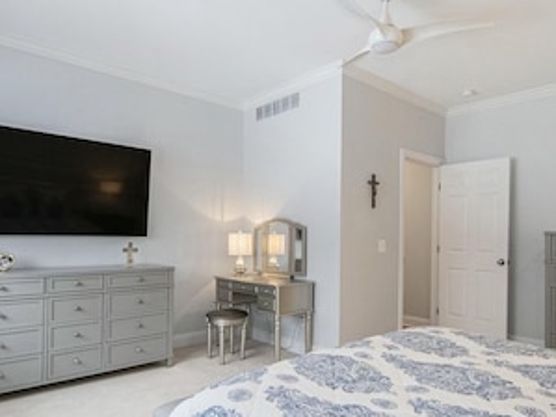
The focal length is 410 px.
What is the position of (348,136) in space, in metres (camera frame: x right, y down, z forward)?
(0.69, -0.65, 3.95)

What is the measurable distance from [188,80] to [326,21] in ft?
5.81

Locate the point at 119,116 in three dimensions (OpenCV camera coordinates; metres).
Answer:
(-1.50, -0.85, 4.12)

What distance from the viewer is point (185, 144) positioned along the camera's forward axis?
4525 millimetres

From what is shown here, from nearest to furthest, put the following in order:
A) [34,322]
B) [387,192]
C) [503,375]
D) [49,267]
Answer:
1. [503,375]
2. [34,322]
3. [49,267]
4. [387,192]

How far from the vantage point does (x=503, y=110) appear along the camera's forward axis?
4644 mm

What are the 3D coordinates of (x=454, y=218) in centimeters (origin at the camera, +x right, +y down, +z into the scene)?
(212, 15, 479)

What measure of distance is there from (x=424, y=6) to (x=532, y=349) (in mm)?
2277

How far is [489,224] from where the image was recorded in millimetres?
4475

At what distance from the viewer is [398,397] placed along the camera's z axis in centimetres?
135

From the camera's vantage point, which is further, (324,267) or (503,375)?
(324,267)

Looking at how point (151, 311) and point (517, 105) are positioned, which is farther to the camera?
point (517, 105)

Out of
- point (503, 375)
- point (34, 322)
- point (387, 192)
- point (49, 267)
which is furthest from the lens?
point (387, 192)

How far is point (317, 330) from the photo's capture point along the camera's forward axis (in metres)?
3.97

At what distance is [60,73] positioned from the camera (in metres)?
3.81

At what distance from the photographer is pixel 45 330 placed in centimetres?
311

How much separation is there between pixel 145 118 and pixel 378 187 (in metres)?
2.45

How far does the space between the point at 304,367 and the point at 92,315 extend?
234 centimetres

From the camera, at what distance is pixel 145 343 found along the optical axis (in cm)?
360

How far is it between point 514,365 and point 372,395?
0.76m

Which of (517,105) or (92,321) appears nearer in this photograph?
(92,321)

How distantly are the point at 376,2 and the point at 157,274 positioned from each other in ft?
9.03

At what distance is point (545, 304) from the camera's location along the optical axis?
12.3ft
